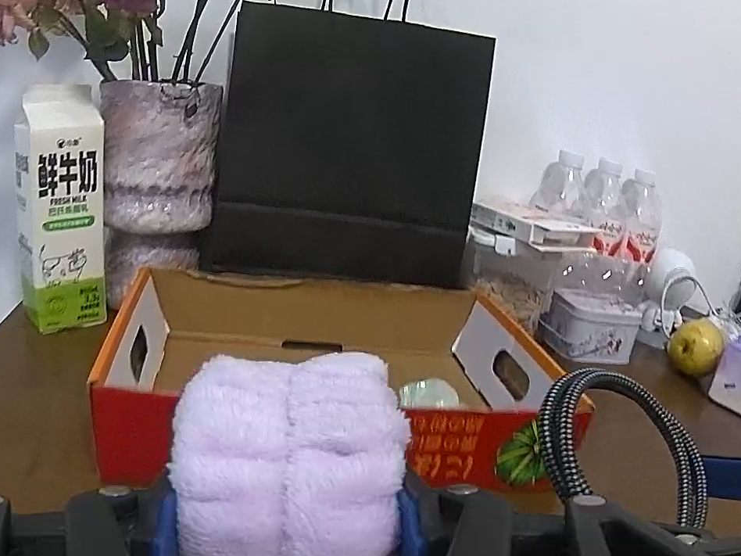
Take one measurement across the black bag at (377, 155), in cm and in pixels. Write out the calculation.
Physical size ≈ 25.3 cm
Edge pixels: (220, 133), (476, 169)
Size in the image = √((476 - 220)² + (169 - 133)²) = 259 px
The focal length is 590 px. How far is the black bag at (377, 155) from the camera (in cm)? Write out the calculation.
Depth = focal length × physical size / size in the image = 590 × 25.3 / 259 = 57.6 cm
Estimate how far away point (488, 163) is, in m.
0.666
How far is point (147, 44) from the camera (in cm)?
48.2
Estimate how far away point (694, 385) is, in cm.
58.5
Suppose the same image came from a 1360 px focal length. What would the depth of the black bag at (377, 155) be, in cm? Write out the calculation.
Depth = focal length × physical size / size in the image = 1360 × 25.3 / 259 = 132.8 cm
